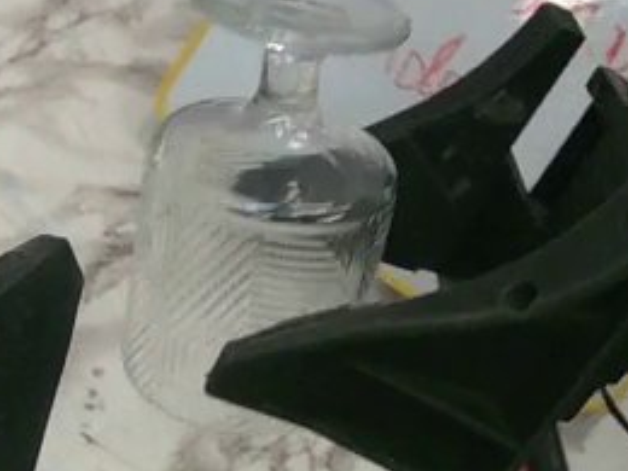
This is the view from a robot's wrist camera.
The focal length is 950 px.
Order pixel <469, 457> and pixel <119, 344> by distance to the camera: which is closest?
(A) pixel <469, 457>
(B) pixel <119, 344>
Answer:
A
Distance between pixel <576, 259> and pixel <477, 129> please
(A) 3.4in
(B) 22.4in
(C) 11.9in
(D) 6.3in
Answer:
A
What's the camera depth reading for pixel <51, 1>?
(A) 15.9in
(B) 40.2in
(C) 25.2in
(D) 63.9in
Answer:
C
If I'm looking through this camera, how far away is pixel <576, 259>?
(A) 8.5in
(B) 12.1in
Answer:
A
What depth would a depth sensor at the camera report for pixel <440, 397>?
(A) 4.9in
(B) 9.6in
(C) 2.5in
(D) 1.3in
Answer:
B
